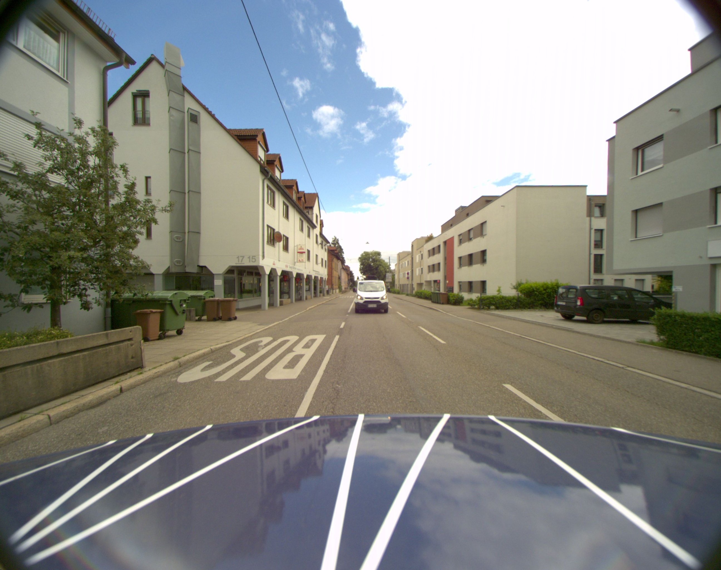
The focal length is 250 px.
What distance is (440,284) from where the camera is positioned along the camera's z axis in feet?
131

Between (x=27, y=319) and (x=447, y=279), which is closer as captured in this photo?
(x=27, y=319)

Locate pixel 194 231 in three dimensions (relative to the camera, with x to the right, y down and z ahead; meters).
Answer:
(-10.38, -3.50, 15.73)

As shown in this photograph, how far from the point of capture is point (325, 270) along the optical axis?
4086 cm

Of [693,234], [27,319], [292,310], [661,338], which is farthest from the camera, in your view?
[292,310]

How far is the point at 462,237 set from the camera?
31.2 metres

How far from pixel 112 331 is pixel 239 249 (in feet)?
29.3

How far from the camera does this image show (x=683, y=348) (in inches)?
231

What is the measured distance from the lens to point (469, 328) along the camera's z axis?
35.3 feet

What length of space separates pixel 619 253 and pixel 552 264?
8.34 m

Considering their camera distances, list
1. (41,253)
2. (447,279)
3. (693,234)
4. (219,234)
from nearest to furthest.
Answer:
(41,253) < (693,234) < (219,234) < (447,279)

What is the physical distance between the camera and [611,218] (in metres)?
13.4

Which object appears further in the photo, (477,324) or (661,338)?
(477,324)

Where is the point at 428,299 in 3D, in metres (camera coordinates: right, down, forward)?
(7.56, 1.37, 28.81)

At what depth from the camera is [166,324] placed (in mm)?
7543

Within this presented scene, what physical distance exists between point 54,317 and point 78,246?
3041 millimetres

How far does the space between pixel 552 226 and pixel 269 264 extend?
21.5 meters

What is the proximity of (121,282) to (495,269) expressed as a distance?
81.1 feet

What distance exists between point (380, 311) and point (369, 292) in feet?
6.90

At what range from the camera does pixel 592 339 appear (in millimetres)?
7961

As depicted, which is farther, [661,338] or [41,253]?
[661,338]

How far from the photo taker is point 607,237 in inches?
536

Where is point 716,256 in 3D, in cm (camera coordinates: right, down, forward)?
(1209, -107, 863)
